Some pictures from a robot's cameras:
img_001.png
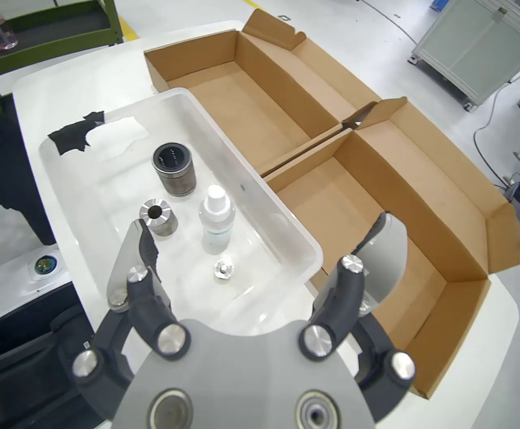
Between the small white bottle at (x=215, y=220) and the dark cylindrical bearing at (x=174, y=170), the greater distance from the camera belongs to the dark cylindrical bearing.
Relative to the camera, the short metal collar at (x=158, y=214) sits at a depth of 26 cm.
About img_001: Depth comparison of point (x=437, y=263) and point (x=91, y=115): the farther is point (x=437, y=263).
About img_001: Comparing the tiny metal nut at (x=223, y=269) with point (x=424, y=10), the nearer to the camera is the tiny metal nut at (x=223, y=269).
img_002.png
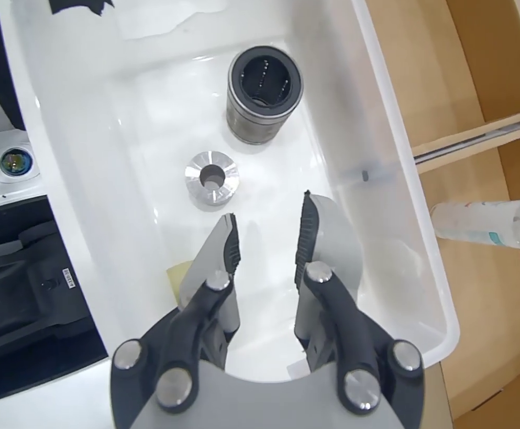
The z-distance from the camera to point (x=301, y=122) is 24 cm.
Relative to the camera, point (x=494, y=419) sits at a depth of 25 cm.
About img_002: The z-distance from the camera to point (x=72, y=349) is 50 cm.
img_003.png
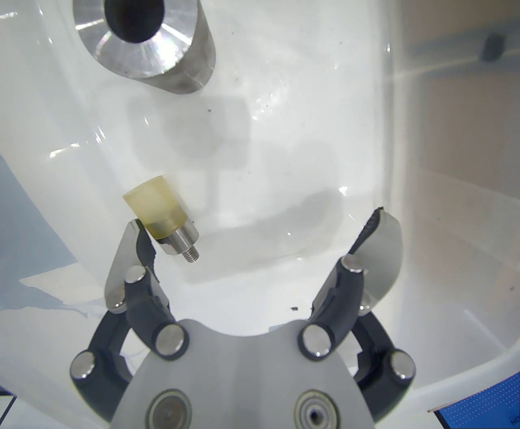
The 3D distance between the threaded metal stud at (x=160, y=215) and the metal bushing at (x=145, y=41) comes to 8 cm.
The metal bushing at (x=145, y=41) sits 5 cm from the camera.
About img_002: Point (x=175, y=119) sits 23 cm from the camera.
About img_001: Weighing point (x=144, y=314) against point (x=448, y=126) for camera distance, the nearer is point (x=144, y=314).
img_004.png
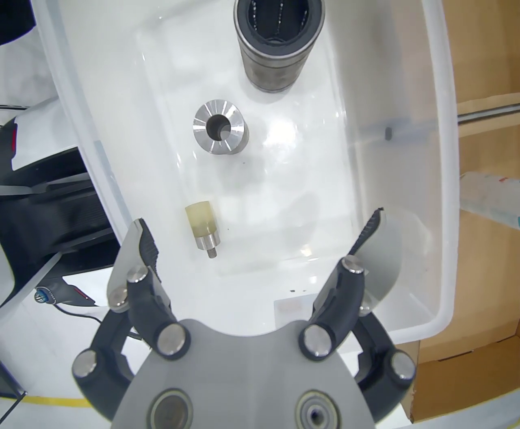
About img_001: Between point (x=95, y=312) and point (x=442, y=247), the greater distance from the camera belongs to point (x=442, y=247).
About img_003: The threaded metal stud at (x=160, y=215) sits 11 cm from the camera.
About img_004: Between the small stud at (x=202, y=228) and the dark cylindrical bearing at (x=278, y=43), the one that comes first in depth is the dark cylindrical bearing.
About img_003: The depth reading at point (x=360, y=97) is 11 cm.
